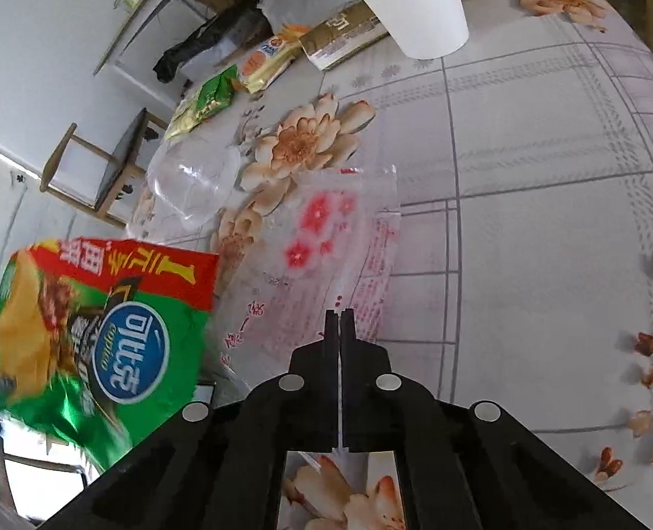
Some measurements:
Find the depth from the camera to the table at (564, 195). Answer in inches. ~3.8 in
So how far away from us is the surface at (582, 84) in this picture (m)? ~0.098 m
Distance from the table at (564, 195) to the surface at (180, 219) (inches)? ~11.2 in
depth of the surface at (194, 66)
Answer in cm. ~99.2 cm
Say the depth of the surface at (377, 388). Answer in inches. ~3.0 in
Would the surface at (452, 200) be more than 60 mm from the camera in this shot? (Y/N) Y
